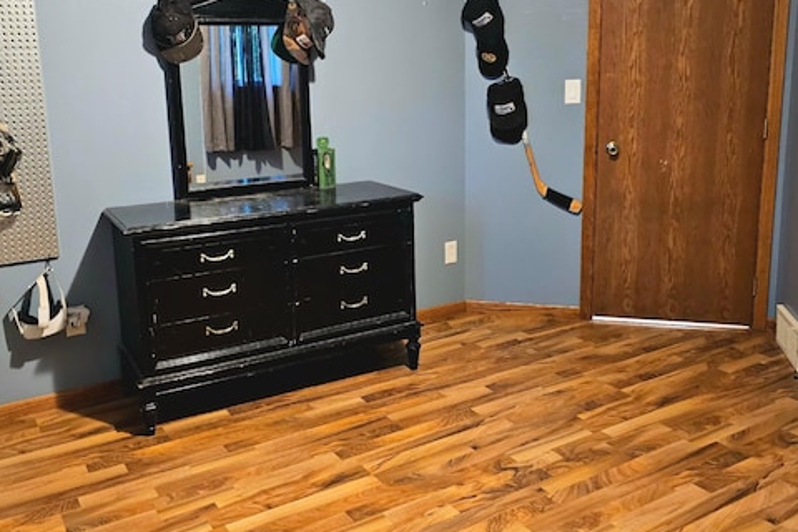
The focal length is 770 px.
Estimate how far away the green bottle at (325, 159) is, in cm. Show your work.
Edges: (324, 136), (327, 189)
Actual size: about 23.8 cm
Size in the image = sqrt((327 - 324)^2 + (189 - 136)^2) = 53 px
Distance = focal length * actual size / size in the image = 770 * 23.8 / 53 = 345.8 cm
